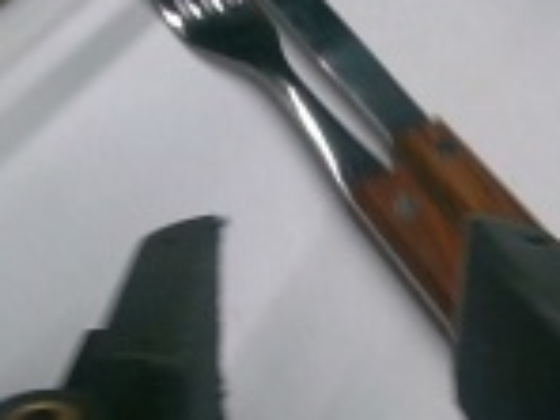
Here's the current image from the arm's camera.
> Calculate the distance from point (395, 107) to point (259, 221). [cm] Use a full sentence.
Point (259, 221) lies at a distance from point (395, 107) of about 4.4 cm.
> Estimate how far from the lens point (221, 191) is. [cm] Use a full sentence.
Seen from the camera, point (221, 191) lies at a depth of 18.0 cm.
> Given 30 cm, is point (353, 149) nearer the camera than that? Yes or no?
yes
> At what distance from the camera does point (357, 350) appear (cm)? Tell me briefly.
Point (357, 350) appears at a camera distance of 16.3 cm.
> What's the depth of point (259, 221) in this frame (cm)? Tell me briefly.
The depth of point (259, 221) is 17.7 cm.
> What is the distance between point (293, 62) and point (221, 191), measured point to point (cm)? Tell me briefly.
The 3D distance between point (293, 62) and point (221, 191) comes to 4.4 cm.
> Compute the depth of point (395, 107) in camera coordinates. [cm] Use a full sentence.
The distance between the camera and point (395, 107) comes out to 19.3 cm.
